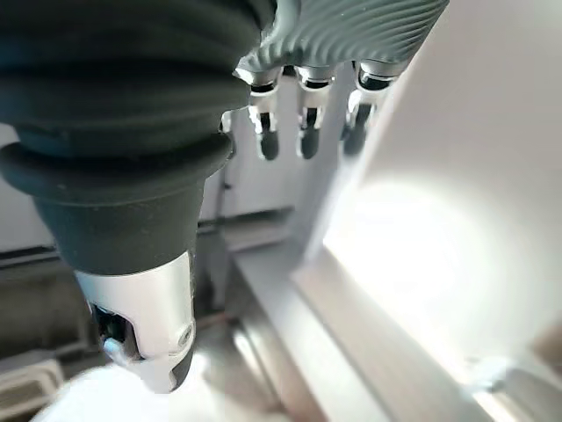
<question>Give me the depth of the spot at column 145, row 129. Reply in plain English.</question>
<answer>That's 6.4cm.</answer>
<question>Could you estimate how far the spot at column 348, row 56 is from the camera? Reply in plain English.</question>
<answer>Roughly 8.6cm.</answer>
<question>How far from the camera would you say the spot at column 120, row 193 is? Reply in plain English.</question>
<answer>It's 6.6cm away.</answer>
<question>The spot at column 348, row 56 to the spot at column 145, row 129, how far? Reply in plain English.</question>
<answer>Straight line: 6.4cm.</answer>
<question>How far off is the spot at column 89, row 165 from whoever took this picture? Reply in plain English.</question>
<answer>Close to 6.3cm.</answer>
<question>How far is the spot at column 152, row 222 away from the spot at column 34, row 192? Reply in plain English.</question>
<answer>roughly 2.7cm</answer>
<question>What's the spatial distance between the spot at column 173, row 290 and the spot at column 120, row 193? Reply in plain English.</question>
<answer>Around 2.7cm, point to point.</answer>
